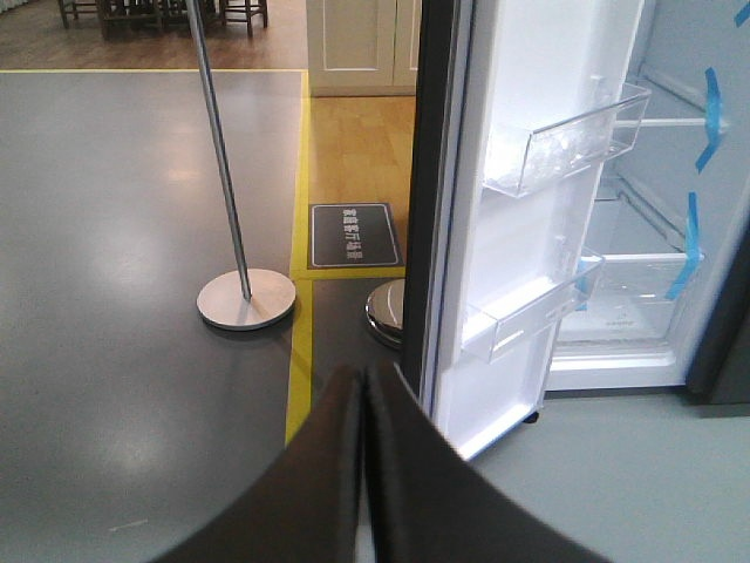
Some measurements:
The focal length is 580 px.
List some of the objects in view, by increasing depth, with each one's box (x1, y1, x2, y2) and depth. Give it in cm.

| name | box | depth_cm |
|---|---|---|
| open white refrigerator | [403, 0, 750, 457] | 93.1 |
| round metal base | [197, 269, 295, 331] | 160.5 |
| metal pole stand | [186, 0, 295, 331] | 161.9 |
| black floor sign | [309, 203, 402, 269] | 199.3 |

